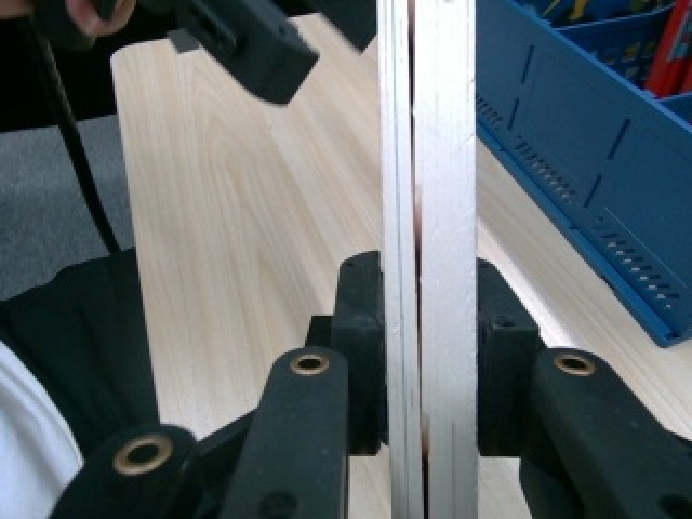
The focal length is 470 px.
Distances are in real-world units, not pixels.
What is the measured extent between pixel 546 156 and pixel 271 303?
0.628ft

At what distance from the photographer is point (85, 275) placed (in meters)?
0.35

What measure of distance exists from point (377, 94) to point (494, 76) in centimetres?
10.7

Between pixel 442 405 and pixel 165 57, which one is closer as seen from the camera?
pixel 442 405

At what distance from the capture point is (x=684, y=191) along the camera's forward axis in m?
0.20

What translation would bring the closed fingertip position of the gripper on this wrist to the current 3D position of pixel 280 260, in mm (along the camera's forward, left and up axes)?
(166, 53, 6)

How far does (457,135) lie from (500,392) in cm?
4.1

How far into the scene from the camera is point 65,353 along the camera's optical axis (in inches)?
11.64

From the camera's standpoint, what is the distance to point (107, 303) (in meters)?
0.32

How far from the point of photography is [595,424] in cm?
5.7

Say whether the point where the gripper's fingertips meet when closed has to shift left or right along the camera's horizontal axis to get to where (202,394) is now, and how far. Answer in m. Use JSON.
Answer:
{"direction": "left", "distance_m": 0.083}

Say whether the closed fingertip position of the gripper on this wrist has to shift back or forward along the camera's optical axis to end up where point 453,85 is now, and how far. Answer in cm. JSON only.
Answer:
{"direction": "back", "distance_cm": 5.0}

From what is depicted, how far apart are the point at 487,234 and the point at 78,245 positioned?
110.3 cm

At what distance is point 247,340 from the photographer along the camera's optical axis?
24.4 cm

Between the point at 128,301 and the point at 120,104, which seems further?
the point at 120,104

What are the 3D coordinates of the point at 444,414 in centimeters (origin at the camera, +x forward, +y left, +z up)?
(6.6, -1.4, -2.2)

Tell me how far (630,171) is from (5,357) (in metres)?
0.36

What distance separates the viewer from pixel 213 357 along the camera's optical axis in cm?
23.9

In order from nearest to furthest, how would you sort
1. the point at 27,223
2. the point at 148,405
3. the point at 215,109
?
the point at 148,405 → the point at 215,109 → the point at 27,223

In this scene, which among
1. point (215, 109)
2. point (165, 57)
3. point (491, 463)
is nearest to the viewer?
point (491, 463)

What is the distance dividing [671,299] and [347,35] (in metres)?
0.20

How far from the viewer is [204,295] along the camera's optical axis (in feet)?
0.87

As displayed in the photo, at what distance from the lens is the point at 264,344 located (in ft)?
0.80

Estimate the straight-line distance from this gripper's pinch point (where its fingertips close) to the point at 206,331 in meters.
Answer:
0.17

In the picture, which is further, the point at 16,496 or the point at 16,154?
the point at 16,154

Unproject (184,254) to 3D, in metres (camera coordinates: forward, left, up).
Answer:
(0.284, 0.095, 0.003)

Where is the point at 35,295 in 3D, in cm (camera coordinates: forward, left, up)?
(33.6, 21.5, -2.5)
